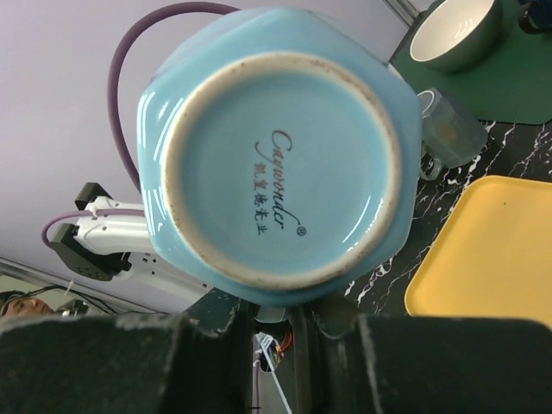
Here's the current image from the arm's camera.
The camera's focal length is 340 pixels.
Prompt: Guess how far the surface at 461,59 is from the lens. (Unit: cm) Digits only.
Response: 56.8

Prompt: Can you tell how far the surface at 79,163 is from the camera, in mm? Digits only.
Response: 732

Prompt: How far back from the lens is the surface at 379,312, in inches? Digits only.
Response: 20.2

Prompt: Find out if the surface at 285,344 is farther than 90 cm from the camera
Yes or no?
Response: No

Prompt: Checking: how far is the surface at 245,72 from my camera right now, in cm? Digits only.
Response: 6.7

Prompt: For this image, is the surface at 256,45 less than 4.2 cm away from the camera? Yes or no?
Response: No

